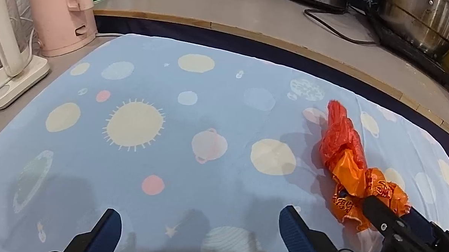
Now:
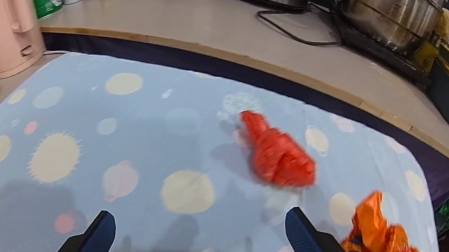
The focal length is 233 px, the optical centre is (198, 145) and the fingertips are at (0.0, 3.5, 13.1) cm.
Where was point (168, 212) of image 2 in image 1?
[258, 173]
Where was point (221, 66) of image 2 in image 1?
[282, 56]
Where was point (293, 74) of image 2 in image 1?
[345, 66]
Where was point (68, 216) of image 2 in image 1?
[157, 178]
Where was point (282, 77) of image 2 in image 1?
[335, 68]
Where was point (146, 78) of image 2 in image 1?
[217, 60]
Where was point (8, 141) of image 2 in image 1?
[76, 108]
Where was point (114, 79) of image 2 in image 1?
[185, 59]
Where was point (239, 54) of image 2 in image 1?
[298, 46]
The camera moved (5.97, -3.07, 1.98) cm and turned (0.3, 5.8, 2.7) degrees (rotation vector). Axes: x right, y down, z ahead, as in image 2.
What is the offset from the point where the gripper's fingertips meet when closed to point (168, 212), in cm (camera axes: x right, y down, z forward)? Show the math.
In image 1: (258, 173)
Lens distortion: small
With the camera's turn undone = (258, 173) rotated by (-0.3, -5.8, -2.7) degrees = (235, 171)
Parallax in x = 235 - 168 = 67 px
Pixels from centre = 235 - 198 = 37 px
Depth = (focal length * move right - pixels from centre * move ahead) / parallax = (233 * 5.97 - 37 * 1.98) / 67 = (1391.01 - 73.26) / 67 = 1317.75 / 67 = 19.7 cm
Right of the camera: about -2.6 cm
Down from the camera: about 5.9 cm
From the fingertips = (right, down, depth) - fingertips = (-2.6, 5.9, 19.7) - (0.0, 3.5, 13.1) = (-2.6, 2.4, 6.6) cm
Is that point where the fingertips would close? no
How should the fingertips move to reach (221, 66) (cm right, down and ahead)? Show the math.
In image 1: (282, 56)
Lens distortion: too large to triangulate
Depth: about 34.0 cm
Right of the camera: about 3.5 cm
Down from the camera: about -11.9 cm
From the fingertips = (right, down, depth) - fingertips = (3.5, -11.9, 34.0) - (0.0, 3.5, 13.1) = (3.5, -15.4, 20.9) cm
Is that point where the fingertips would close? no
